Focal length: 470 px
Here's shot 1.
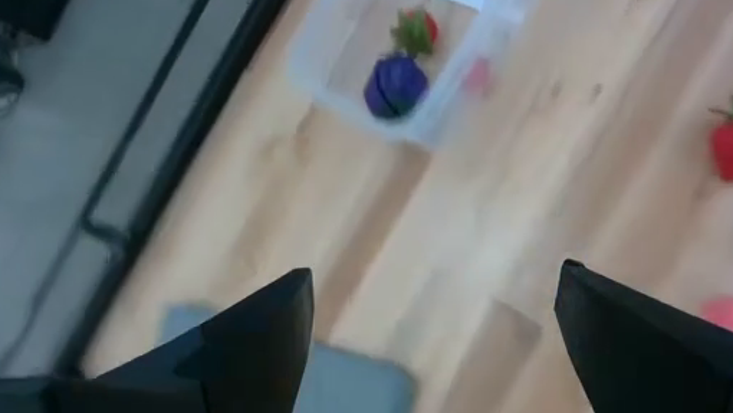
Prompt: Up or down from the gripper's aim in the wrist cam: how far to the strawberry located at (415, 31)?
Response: Up by 59 millimetres

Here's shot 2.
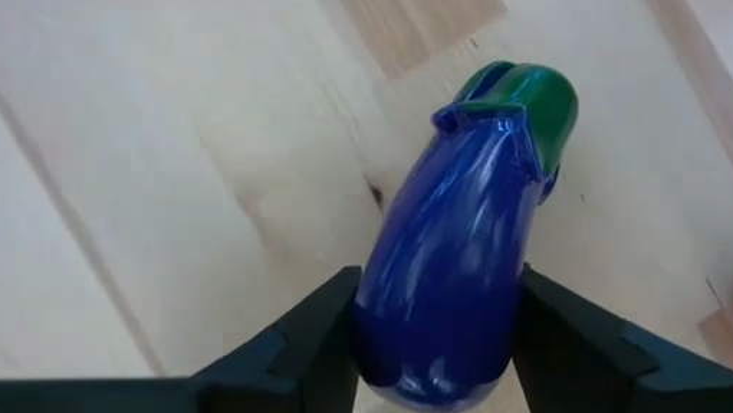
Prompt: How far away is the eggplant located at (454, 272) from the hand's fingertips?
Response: 31 millimetres

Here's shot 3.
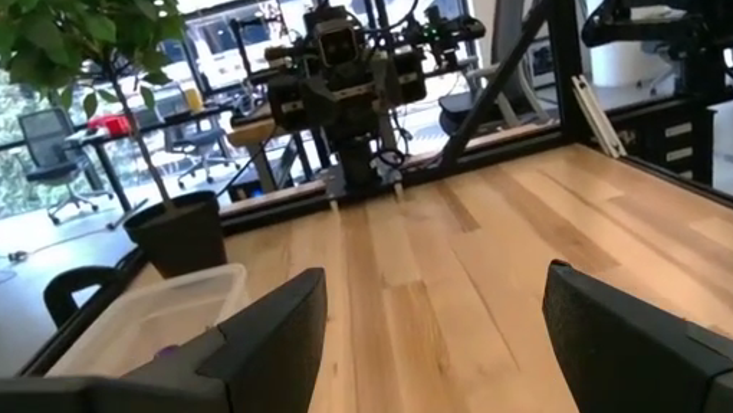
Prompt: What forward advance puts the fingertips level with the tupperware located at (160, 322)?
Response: 260 millimetres

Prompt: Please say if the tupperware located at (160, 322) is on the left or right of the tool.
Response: Left

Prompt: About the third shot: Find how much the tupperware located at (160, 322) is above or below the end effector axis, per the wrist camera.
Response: Down by 188 millimetres

